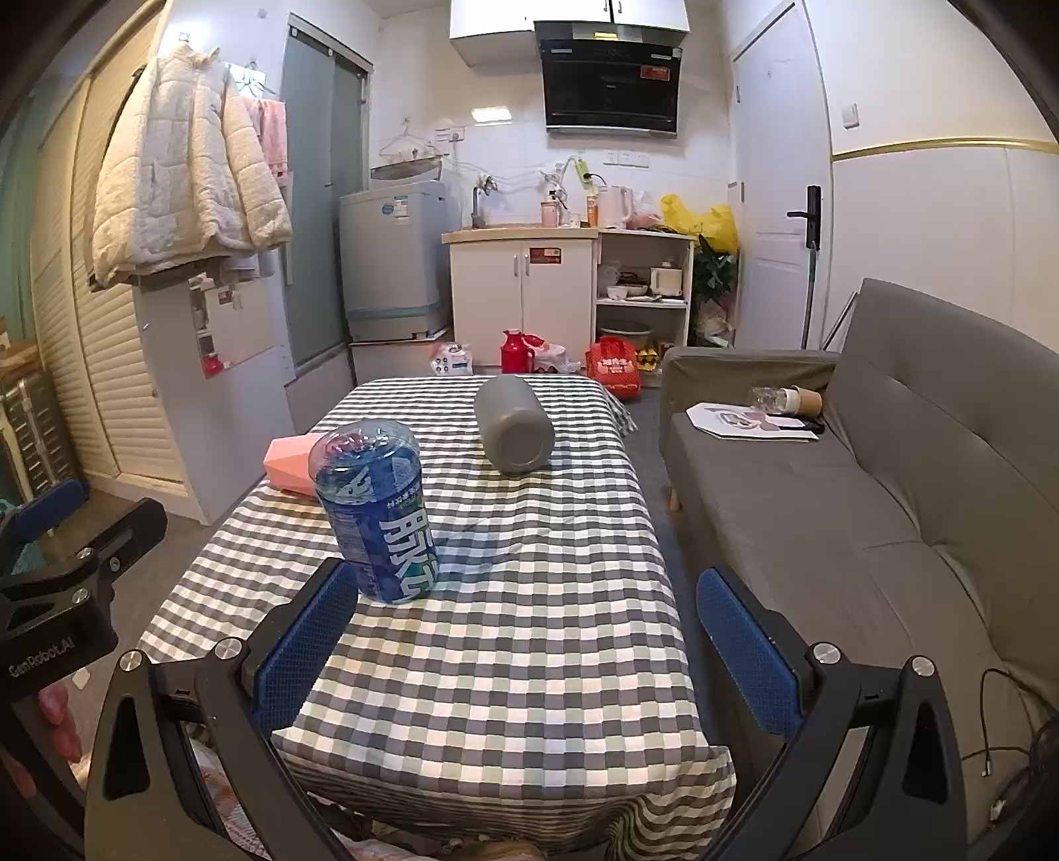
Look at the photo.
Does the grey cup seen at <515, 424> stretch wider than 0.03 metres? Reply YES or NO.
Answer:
YES
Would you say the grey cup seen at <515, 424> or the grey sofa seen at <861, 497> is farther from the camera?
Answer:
The grey sofa is more distant.
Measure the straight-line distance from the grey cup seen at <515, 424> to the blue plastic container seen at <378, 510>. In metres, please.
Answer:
That's roughly 0.180 metres.
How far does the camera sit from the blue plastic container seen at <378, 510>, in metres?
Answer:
0.224 metres from the camera.
